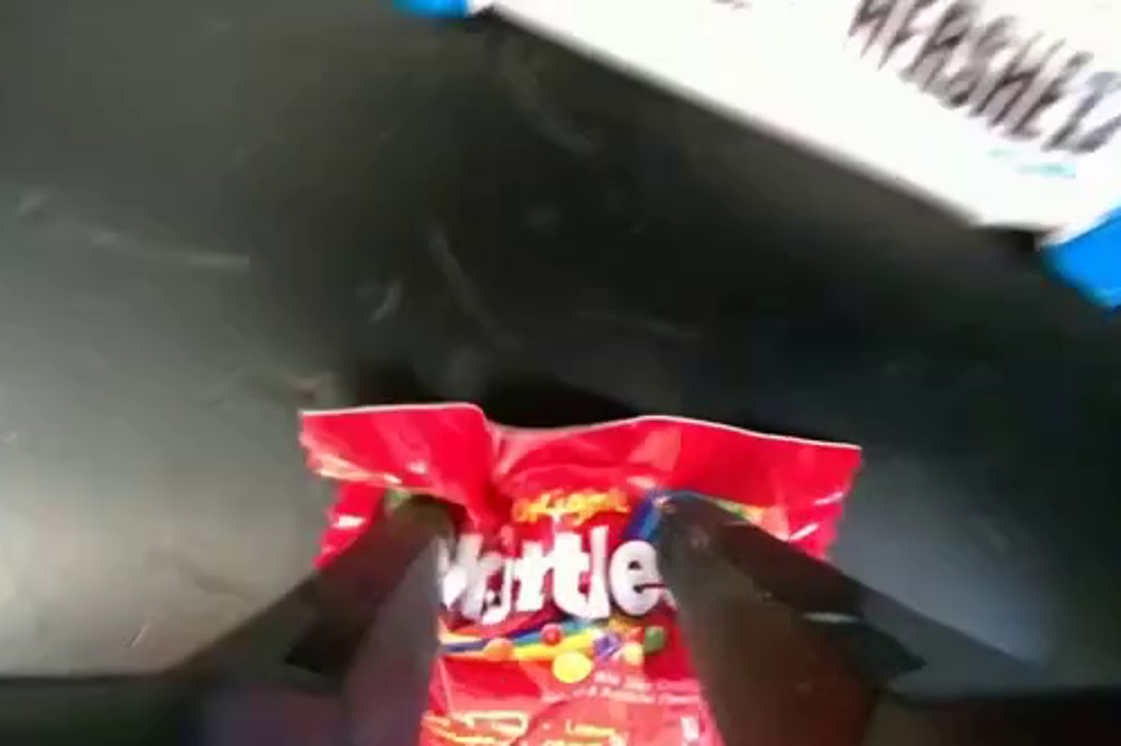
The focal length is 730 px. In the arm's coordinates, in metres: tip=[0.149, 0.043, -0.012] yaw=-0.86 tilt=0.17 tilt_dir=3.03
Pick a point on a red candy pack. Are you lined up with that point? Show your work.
Red candy pack: at (569, 641)
Going straight down, the gripper lands at: (568, 524)
Gap right in the image ≈ 0.001 m
Gap up in the image ≈ -0.008 m
Image right, in the arm's axes = (cos(yaw), sin(yaw)) = (cos(-0.86), sin(-0.86)) = (0.652, -0.758)
Image up, in the arm's axes = (-sin(yaw), cos(yaw)) = (0.758, 0.652)
Move = gap right · image right + gap up · image up = 0.001 · (0.652, -0.758) + (-0.008) · (0.758, 0.652) = (-0.005, -0.006) m
Goal = tip + move = (0.149, 0.043) + (-0.005, -0.006) = (0.144, 0.037) m
Length of the move = √((-0.005)² + (-0.006)²) = 0.008 m
Lined up (within 0.02 m)? 0.008 < 0.02, so yes
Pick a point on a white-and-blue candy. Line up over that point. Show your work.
White-and-blue candy: at (861, 93)
Going straight down, the gripper lands at: (568, 524)
Gap right in the image ≈ 0.026 m
Gap up in the image ≈ 0.061 m
Image right, in the arm's axes = (cos(yaw), sin(yaw)) = (cos(-0.86), sin(-0.86)) = (0.652, -0.758)
Image up, in the arm's axes = (-sin(yaw), cos(yaw)) = (0.758, 0.652)
Move = gap right · image right + gap up · image up = 0.026 · (0.652, -0.758) + 0.061 · (0.758, 0.652) = (0.063, 0.020) m
Goal = tip + move = (0.149, 0.043) + (0.063, 0.020) = (0.212, 0.063) m
Length of the move = √(0.063² + 0.020²) = 0.066 m
Lined up to begin with (within 0.02 m)? 0.066 ≥ 0.02, so no
